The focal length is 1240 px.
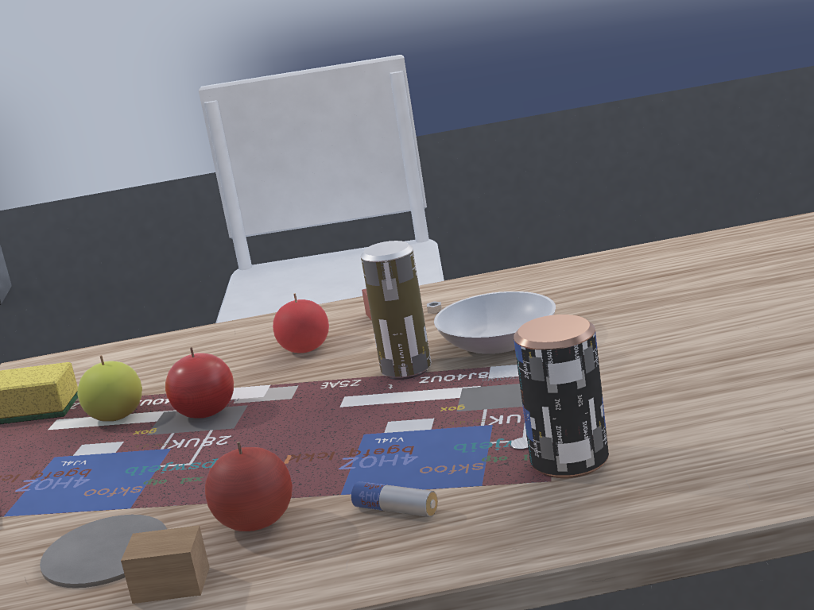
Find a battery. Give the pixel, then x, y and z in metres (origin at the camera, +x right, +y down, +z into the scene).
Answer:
(394, 499), at (-0.010, 0.156, 0.993)

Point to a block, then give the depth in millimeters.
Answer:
(165, 564), 924 millimeters

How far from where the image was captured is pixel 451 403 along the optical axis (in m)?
1.186

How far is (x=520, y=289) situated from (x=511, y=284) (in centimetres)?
2.3

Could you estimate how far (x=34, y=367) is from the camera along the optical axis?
1338 millimetres

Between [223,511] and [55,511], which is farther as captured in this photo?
[55,511]

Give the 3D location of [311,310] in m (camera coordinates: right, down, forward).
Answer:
(-0.104, 0.006, 1.346)

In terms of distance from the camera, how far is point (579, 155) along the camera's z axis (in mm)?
4949

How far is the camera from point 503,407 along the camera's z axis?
3.808 ft

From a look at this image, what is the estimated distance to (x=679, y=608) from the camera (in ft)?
6.699

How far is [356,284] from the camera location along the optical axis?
2409mm

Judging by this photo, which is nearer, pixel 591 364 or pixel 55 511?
pixel 591 364

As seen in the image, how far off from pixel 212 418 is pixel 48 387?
0.188m

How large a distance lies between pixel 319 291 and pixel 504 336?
119.8 centimetres

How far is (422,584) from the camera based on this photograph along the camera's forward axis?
2.954 feet

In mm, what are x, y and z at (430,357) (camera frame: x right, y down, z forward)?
(24, 54, 1274)

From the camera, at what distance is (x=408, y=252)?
1219 mm

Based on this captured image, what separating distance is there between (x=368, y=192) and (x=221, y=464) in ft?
5.324

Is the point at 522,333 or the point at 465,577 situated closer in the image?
the point at 465,577
